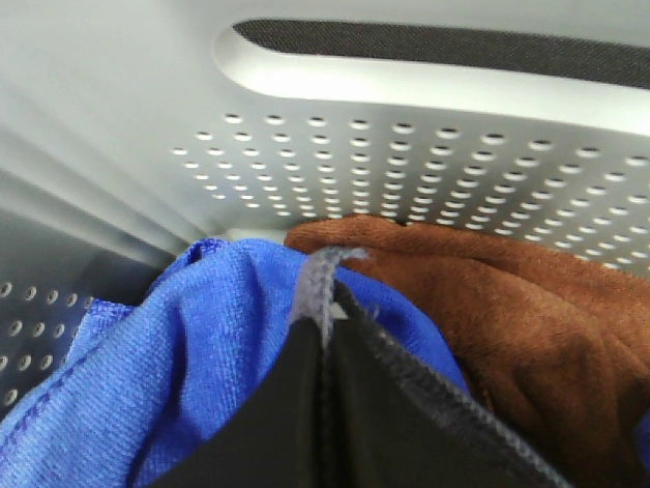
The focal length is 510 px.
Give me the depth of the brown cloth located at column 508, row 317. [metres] 0.179 m.
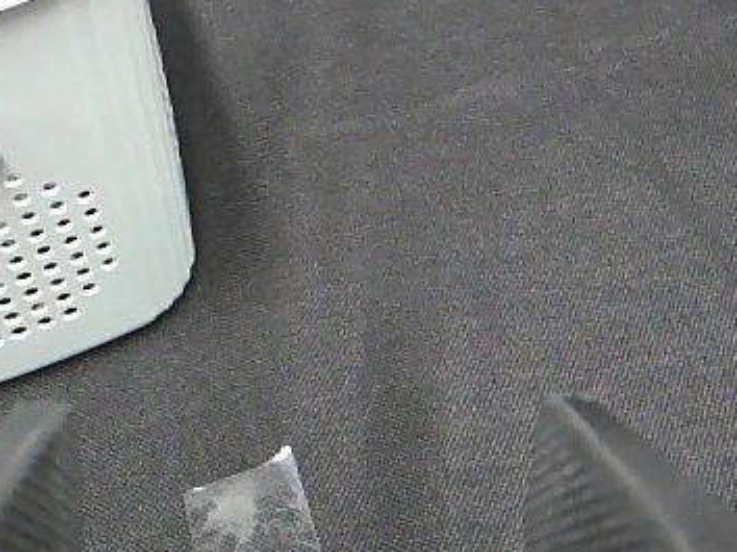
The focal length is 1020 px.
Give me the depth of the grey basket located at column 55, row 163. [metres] 0.337 m.
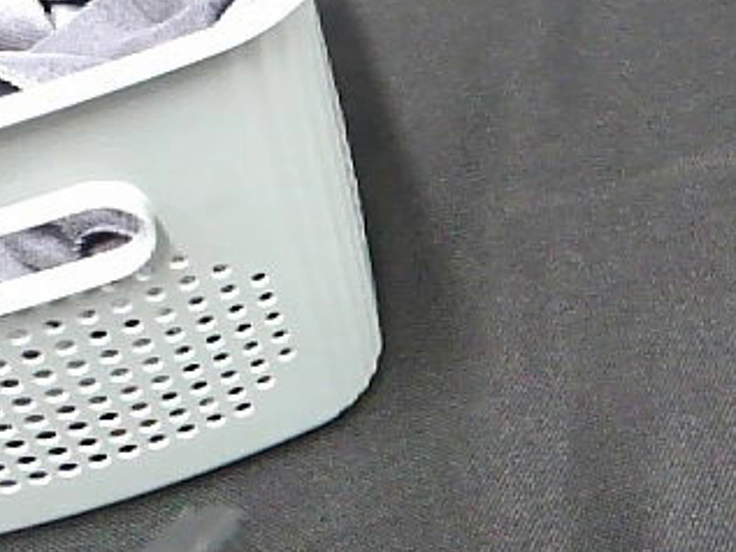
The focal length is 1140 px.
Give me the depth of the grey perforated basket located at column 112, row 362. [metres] 0.375 m.
